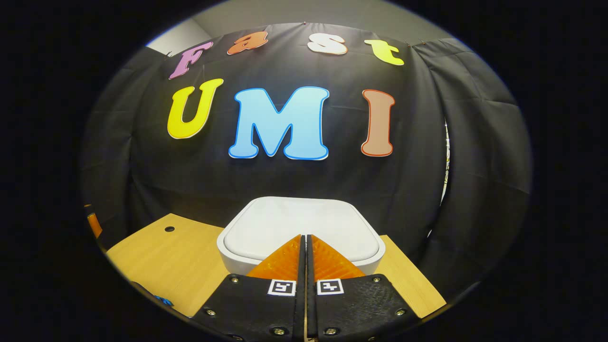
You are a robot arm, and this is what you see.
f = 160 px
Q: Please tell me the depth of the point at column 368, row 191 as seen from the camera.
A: The depth is 22 inches.
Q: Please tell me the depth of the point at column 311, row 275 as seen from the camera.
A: The depth is 3 inches.
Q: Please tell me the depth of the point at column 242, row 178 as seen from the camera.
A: The depth is 20 inches.
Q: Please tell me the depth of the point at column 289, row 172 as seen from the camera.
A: The depth is 20 inches.
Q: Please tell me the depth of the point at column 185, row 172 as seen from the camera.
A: The depth is 20 inches.
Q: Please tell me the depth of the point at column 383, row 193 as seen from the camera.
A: The depth is 23 inches.
